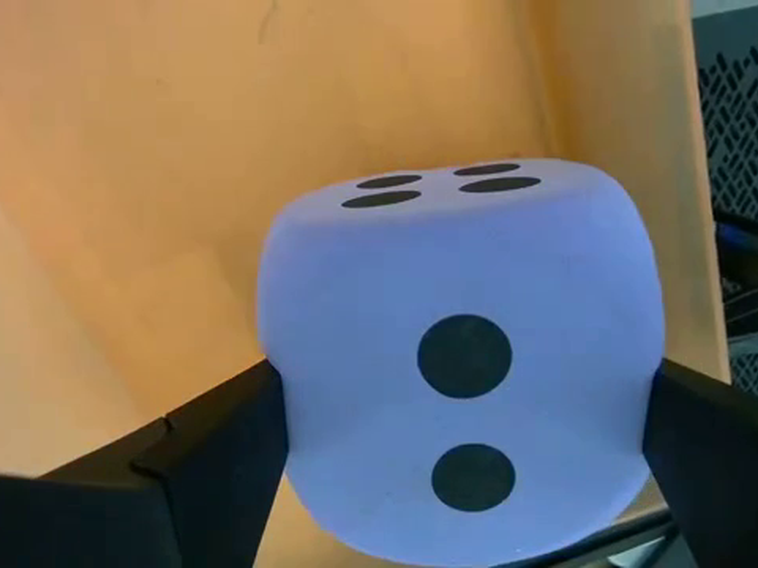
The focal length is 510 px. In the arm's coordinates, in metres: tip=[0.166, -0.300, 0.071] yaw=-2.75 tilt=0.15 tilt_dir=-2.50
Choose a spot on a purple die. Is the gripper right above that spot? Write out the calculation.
Purple die: pixel (455, 379)
Going straight down, the gripper lands at: (460, 374)
Error right in the image ~ -0.005 m
Error up in the image ~ 0.007 m
Image right, in the arm's axes = (cos(yaw), sin(yaw)) = (cos(-2.75), sin(-2.75)) = (-0.924, -0.382)
Image up, in the arm's axes = (-sin(yaw), cos(yaw)) = (0.382, -0.924)
Move = error right * image right + error up * image up = -0.005 * (-0.924, -0.382) + 0.007 * (0.382, -0.924) = (0.007, -0.005) m
Target = tip + move = (0.166, -0.300) + (0.007, -0.005) = (0.173, -0.305) m
Length of the move = sqrt(0.007**2 + (-0.005)**2) = 0.009 m
Lined up (within 0.02 m)? 0.009 < 0.02, so yes
